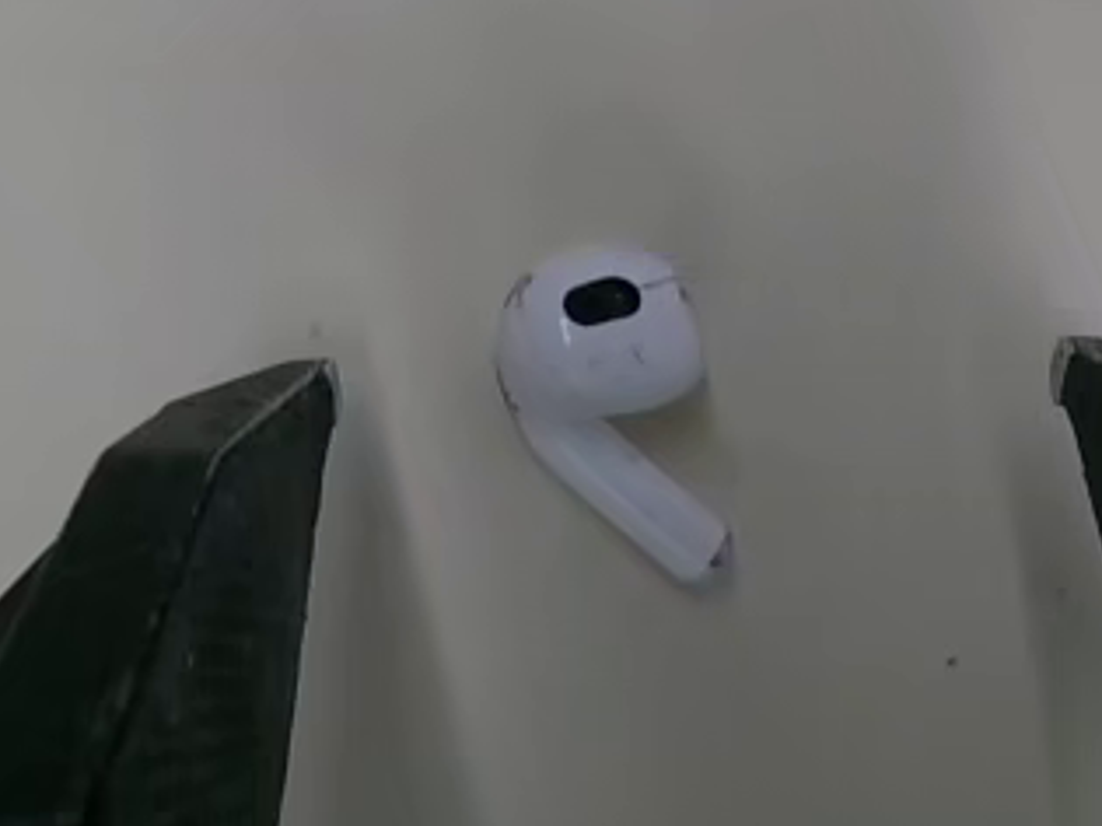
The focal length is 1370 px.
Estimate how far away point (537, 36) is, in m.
0.11
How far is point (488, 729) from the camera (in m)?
0.11
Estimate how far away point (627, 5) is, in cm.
11.4
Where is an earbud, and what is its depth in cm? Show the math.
Location: (599, 341)
Edge pixels: (583, 249), (624, 530)
Size in pixels = √((624 - 583)² + (530 - 249)²) = 284 px
True size ≈ 2.3 cm
Depth = focal length · true size / size in pixels = 1370 · 2.3 / 284 = 11.1 cm
